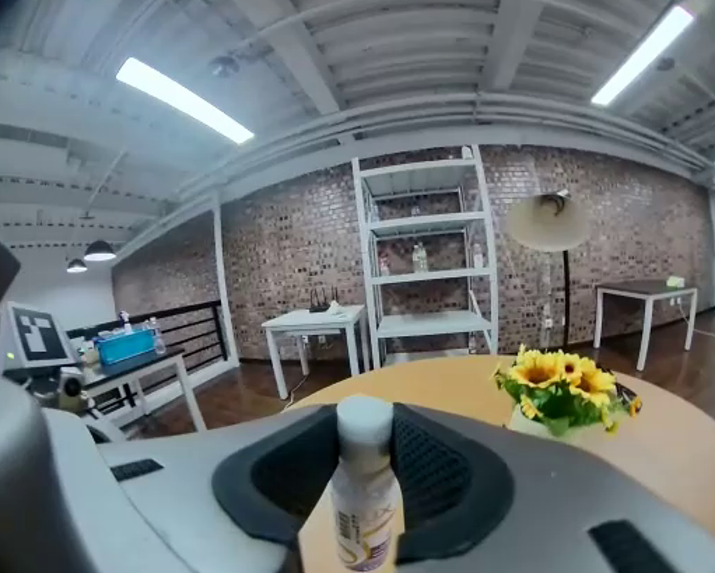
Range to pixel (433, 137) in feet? approximately 6.7 feet
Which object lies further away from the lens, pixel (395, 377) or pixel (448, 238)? pixel (448, 238)
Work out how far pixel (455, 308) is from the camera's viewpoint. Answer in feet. approximately 6.9 feet
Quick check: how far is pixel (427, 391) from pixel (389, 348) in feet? approximately 6.1 feet
